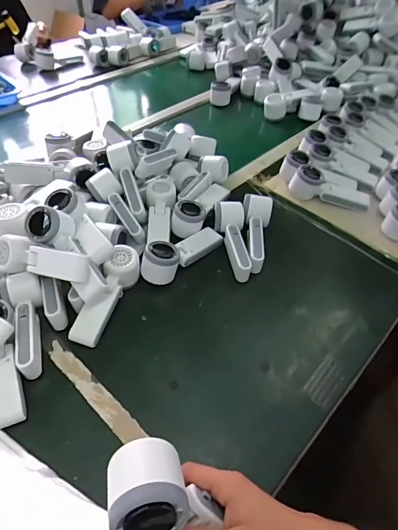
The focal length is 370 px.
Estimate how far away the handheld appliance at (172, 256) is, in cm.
63.7
